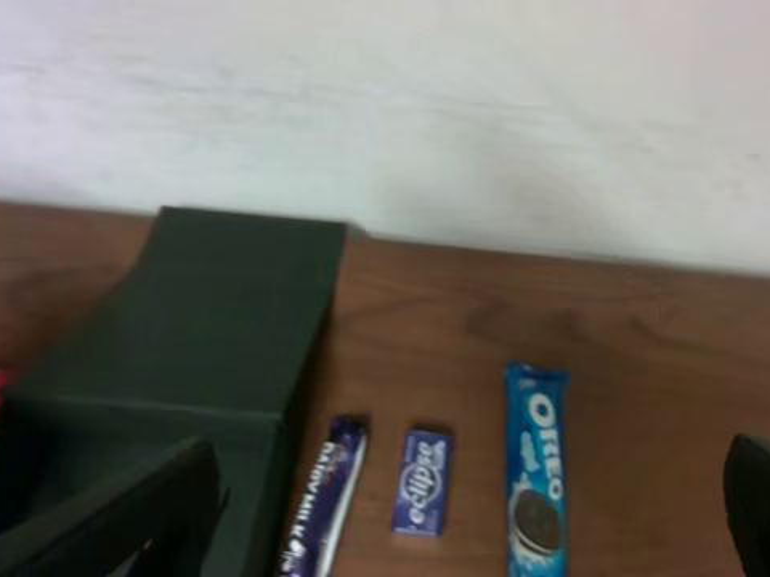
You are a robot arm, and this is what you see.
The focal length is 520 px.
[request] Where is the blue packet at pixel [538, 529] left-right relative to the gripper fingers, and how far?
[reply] Maybe 5.5 centimeters to the right.
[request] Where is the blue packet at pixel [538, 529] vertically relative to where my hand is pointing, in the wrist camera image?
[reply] The blue packet at pixel [538, 529] is 25.7 centimeters down.
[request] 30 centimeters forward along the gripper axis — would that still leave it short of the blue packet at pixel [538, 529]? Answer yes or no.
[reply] no
